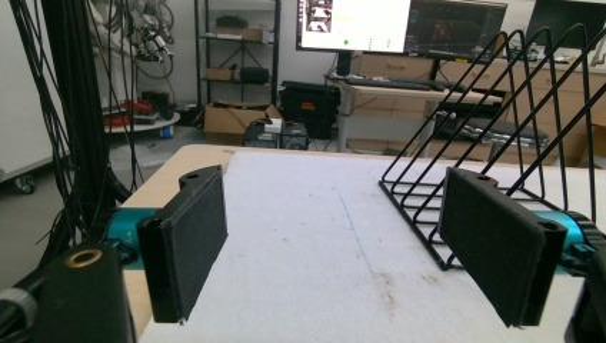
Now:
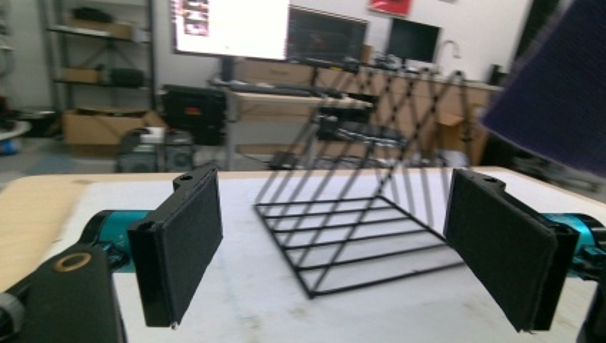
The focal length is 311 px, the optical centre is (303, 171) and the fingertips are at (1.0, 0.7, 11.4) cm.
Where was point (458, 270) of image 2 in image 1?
out of view
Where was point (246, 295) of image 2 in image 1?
[378, 255]
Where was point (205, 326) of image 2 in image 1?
[341, 273]
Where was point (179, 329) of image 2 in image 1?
[318, 270]
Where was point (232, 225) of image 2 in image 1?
[358, 196]
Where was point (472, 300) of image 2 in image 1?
out of view
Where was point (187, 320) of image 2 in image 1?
[325, 265]
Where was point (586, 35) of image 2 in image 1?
out of view
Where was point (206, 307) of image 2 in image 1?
[341, 258]
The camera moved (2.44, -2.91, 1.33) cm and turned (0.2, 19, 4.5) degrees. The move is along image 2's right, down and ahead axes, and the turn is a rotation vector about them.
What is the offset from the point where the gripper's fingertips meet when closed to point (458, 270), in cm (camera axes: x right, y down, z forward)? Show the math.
In image 1: out of view, so can't triangulate
Estimated depth ≈ 29.9 cm
Right of the camera ≈ 15.0 cm
Down from the camera ≈ 9.7 cm
From the fingertips = (right, down, depth) − fingertips = (15.0, 9.7, 29.9) − (1.0, 0.7, 11.4) = (14.0, 9.0, 18.5) cm
Between the fingers? no
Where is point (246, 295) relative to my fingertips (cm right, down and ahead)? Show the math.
In image 1: (378, 255)
Lens distortion: small
With the camera's turn undone = (378, 255) rotated by (-0.2, -19, -4.5) degrees = (280, 252)
Parallax in y = 252 − 295 = -43 px
Pixels from centre = 252 − 171 = 81 px
Depth = (focal length × move down − pixels from centre × move ahead) / parallax = (311 × (-2.91) − 81 × 1.33) / (-43) = (-905.01 − 107.73) / (-43) = -1012.74 / (-43) = 23.6 cm
Right of the camera = (x − centre x) × depth / focal length = (246 − 303) × 23.6 / 311 = -4.3 cm
Down from the camera = (y − centre y) × depth / focal length = (295 − 171) × 23.6 / 311 = 9.4 cm
From the fingertips = (right, down, depth) − fingertips = (-4.3, 9.4, 23.6) − (1.0, 0.7, 11.4) = (-5.3, 8.7, 12.2) cm
Between the fingers? no
